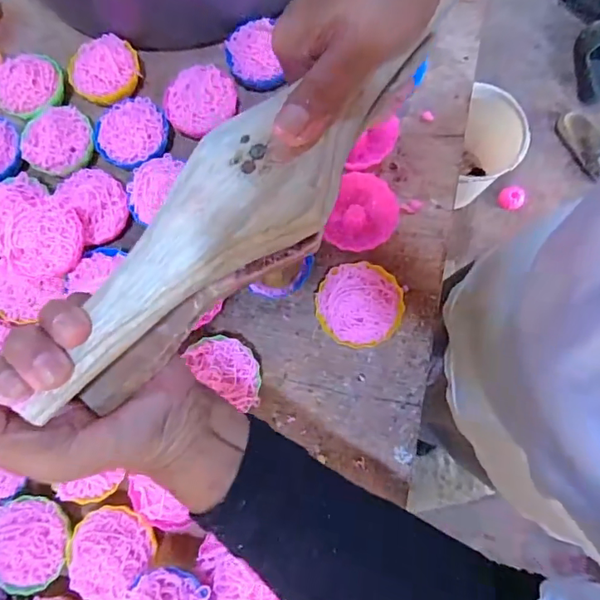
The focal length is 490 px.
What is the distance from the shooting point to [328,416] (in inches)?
14.44

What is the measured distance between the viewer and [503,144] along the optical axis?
122.5cm

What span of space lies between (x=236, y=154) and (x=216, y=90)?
0.211 meters

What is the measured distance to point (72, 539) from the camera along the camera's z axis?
0.327m

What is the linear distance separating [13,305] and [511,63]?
1.351 metres

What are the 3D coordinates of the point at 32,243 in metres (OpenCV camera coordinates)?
(-0.192, -0.041, 0.335)

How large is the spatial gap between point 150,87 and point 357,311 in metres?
0.283

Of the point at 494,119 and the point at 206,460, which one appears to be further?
the point at 494,119

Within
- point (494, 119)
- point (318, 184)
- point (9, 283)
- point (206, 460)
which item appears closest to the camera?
point (318, 184)

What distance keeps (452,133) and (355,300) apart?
174mm

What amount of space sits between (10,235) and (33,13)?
0.860ft

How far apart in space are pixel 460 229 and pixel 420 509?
0.669m

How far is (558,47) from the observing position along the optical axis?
127.9 cm

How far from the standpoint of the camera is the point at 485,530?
1.126 meters

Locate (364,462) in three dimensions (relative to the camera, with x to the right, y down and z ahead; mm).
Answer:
(45, 116, 360)

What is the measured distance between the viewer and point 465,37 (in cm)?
42.6

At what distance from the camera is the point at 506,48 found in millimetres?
1305

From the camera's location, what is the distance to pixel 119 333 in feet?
0.665

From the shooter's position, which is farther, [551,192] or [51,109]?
[551,192]

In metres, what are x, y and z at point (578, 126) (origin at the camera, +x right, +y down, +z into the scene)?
(0.710, -0.448, 1.310)

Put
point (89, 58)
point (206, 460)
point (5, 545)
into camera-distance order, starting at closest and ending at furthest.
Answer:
1. point (206, 460)
2. point (5, 545)
3. point (89, 58)

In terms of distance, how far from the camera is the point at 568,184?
1.300 metres
